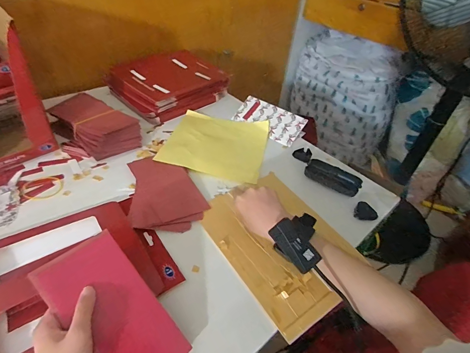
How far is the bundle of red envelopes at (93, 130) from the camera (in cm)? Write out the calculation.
Edge pixels: (53, 106), (136, 148)
True size ≈ 19.9 cm
Apparent size = sqrt((136 - 53)^2 + (148 - 106)^2) = 93 px
Focal length ≈ 300 px
Distance = focal length * true size / apparent size = 300 * 19.9 / 93 = 64.2 cm
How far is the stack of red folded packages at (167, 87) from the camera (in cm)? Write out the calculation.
Edge pixels: (120, 99), (223, 71)
True size ≈ 28.5 cm
Apparent size = sqrt((223 - 120)^2 + (99 - 71)^2) = 107 px
Distance = focal length * true size / apparent size = 300 * 28.5 / 107 = 79.9 cm
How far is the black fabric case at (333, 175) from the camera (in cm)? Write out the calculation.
Edge pixels: (305, 166), (359, 190)
True size ≈ 12.2 cm
Apparent size = sqrt((359 - 305)^2 + (190 - 166)^2) = 59 px
Distance = focal length * true size / apparent size = 300 * 12.2 / 59 = 62.0 cm
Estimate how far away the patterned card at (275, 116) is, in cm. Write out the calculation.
Edge pixels: (238, 108), (302, 136)
True size ≈ 17.4 cm
Apparent size = sqrt((302 - 238)^2 + (136 - 108)^2) = 70 px
Distance = focal length * true size / apparent size = 300 * 17.4 / 70 = 74.6 cm
